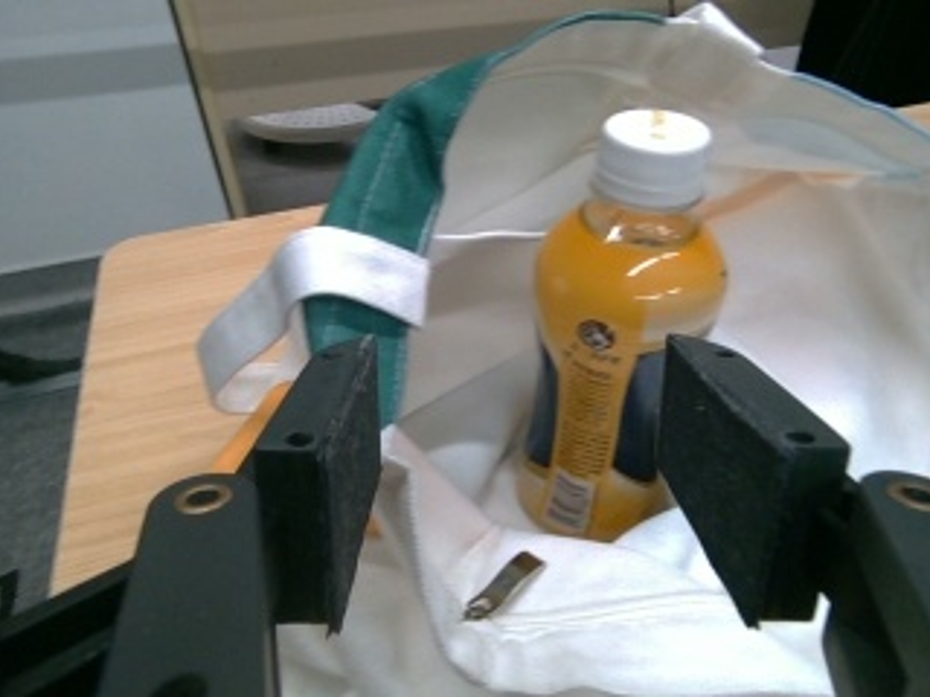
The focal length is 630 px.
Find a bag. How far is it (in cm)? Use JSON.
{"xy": [852, 204], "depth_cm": 29.1}
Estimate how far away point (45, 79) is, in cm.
114.2
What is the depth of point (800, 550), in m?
0.07
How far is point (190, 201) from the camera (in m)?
1.37
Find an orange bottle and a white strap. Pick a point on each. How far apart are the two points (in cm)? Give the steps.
Orange bottle: pixel (629, 283), depth: about 18.1 cm
White strap: pixel (329, 262), depth: about 18.3 cm
Gap in the image plane: about 8.7 cm
Depth gap = 18.3 - 18.1 = 0.2 cm
Total distance = sqrt(gap in the image plane^2 + depth gap^2) = sqrt(8.7^2 + 0.2^2) = 8.7 cm
